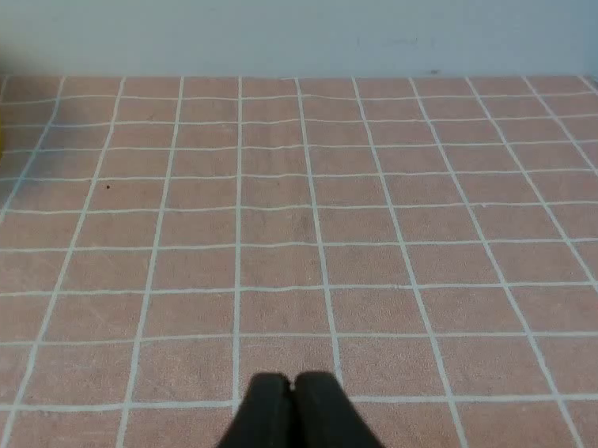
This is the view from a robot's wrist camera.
Could you estimate how far the surface at column 69, row 168 is from the camera in cm? Answer in JSON.
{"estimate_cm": 48.1}
Which one is more in the foreground, the surface at column 312, row 406 or the surface at column 370, row 294? Answer in JSON.
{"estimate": "surface at column 312, row 406"}
What's the depth to the surface at column 525, row 78 in cm? Answer in JSON.
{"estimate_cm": 63.1}
